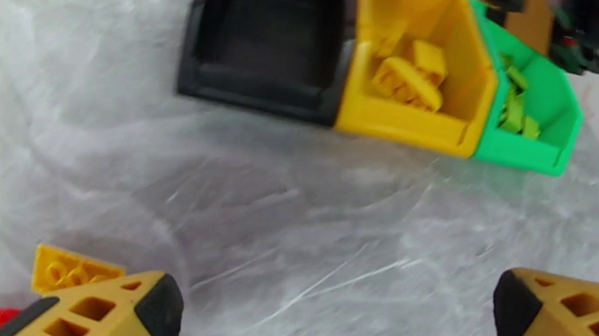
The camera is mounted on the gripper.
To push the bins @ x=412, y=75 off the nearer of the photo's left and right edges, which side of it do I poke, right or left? left
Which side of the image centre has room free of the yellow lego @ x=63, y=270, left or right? right
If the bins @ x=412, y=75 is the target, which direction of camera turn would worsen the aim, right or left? left
